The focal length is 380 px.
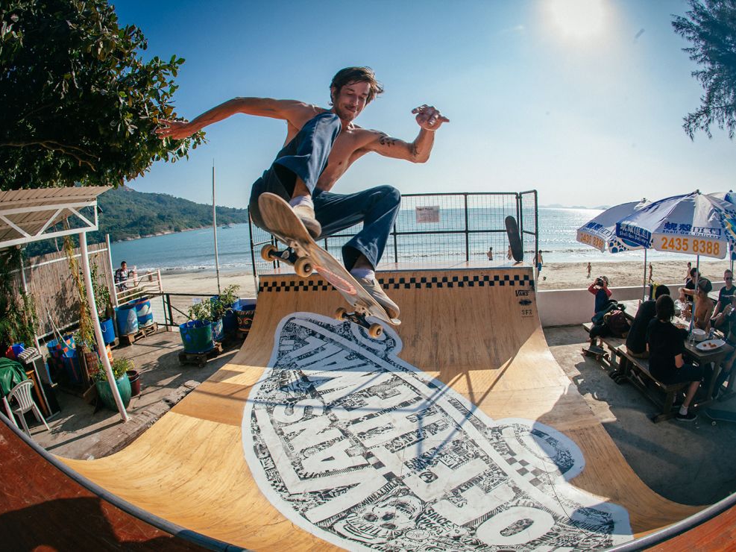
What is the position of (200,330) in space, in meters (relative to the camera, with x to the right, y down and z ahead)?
(-3.61, 1.17, 8.49)

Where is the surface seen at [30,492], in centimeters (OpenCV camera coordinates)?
(-206, 133, 245)

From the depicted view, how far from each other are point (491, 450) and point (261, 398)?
3178 mm

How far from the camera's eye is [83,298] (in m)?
7.01

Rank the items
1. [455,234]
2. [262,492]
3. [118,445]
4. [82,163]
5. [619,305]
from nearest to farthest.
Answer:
1. [262,492]
2. [118,445]
3. [82,163]
4. [619,305]
5. [455,234]

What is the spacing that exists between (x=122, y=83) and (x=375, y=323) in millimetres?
5466

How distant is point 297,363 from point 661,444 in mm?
5259

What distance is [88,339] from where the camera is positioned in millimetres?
7308

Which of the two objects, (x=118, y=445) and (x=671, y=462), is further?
(x=118, y=445)

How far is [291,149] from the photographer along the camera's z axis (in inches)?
109

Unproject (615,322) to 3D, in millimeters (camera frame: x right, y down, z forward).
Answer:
(4581, 861, 6878)

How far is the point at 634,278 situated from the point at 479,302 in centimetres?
2106

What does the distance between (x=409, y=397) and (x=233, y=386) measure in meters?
2.71

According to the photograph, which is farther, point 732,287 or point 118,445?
point 732,287

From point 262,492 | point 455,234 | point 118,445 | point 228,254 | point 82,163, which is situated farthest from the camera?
point 228,254

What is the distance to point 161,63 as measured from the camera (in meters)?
5.90

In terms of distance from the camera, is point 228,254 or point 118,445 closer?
point 118,445

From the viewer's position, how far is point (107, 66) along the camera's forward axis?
5.68 meters

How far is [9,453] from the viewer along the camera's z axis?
9.14 feet

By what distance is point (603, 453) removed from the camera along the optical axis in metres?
4.02

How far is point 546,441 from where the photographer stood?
4.20 metres

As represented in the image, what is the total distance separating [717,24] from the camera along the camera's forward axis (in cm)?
1042

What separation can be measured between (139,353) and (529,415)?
899 cm
